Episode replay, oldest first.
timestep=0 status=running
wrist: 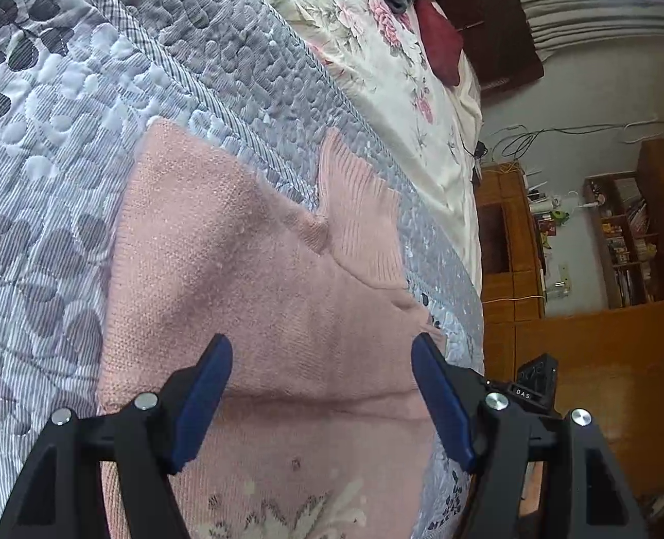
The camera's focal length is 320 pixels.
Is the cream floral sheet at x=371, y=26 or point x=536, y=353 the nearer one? cream floral sheet at x=371, y=26
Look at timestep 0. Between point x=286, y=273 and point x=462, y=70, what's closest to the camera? point x=286, y=273
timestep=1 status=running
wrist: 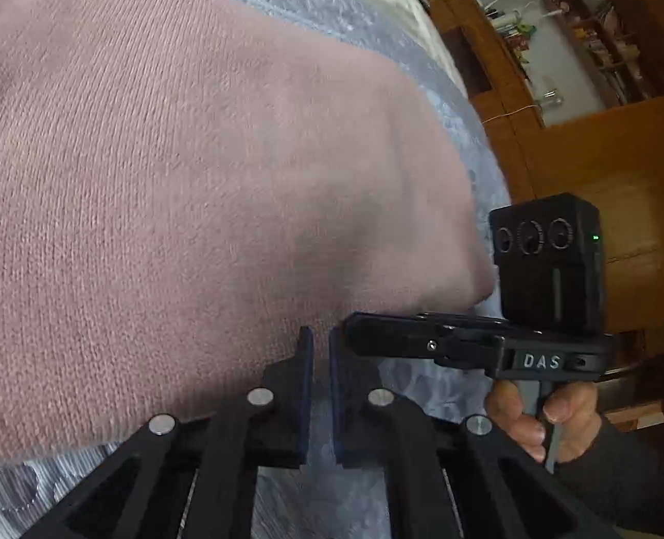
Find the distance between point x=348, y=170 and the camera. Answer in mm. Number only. 182
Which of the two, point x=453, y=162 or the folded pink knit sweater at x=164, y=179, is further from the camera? point x=453, y=162
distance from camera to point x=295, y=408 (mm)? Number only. 81
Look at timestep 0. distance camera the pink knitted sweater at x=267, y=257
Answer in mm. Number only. 239
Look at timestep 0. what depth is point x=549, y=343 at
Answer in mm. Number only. 1478
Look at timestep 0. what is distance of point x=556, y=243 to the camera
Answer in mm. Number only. 2218
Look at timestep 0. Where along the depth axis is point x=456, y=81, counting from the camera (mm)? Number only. 1012
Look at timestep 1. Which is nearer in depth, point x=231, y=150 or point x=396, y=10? point x=231, y=150
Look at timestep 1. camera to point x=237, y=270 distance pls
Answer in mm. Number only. 120
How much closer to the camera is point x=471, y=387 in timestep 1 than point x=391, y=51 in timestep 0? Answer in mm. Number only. 275
